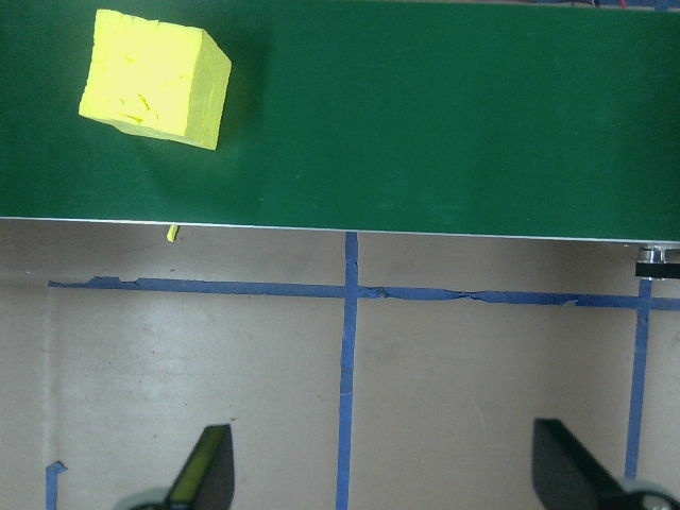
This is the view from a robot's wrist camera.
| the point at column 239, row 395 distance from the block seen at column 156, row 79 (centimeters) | 25.8 |
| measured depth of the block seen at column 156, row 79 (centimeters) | 27.0 |
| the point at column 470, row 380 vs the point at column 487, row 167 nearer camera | point at column 487, row 167 |
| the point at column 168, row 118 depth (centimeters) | 27.4 |
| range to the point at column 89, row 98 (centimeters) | 27.2 |
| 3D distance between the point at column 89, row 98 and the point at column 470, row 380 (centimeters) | 34.0 |
